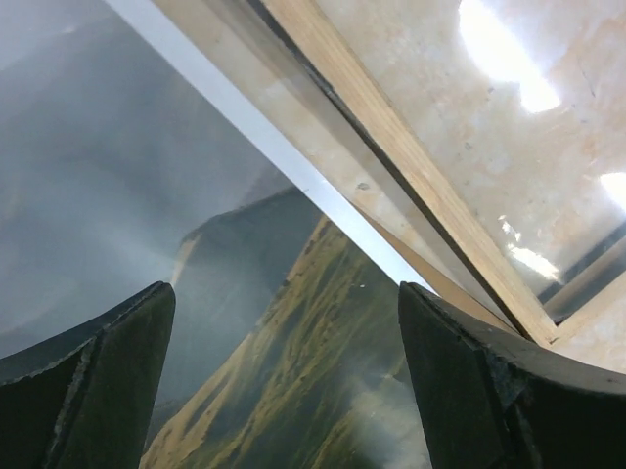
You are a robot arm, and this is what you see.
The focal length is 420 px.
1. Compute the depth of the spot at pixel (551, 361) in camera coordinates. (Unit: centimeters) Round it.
around 8 cm
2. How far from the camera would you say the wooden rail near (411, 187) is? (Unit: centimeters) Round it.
around 22 cm
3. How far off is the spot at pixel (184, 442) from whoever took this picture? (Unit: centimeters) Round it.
around 24 cm
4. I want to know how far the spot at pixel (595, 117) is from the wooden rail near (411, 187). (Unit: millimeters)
around 110 mm
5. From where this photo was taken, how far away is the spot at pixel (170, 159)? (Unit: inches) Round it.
around 7 in
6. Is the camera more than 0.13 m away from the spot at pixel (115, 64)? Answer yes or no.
yes
